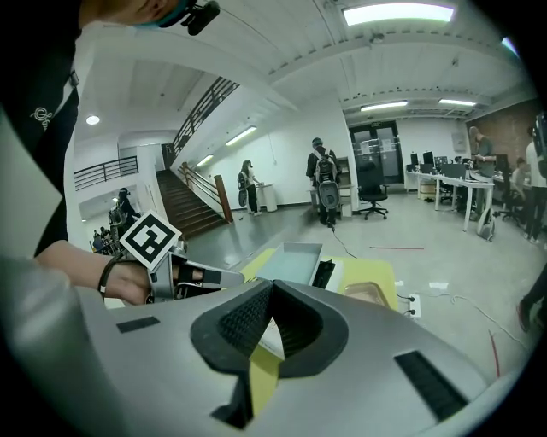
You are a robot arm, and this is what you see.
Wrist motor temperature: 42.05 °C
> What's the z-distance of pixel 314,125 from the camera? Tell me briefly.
Looks like 2.63 m.
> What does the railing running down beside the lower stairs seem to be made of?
Wood, by the look of it.
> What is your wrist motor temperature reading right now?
42.05 °C
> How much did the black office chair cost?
Can't tell from the photo.
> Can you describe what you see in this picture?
Your gripper is in front of a yellow surface holding a pale tray, with a person's arm and a black-and-white square marker to the left, and behind them a bright open office with stairs, desks and several people.
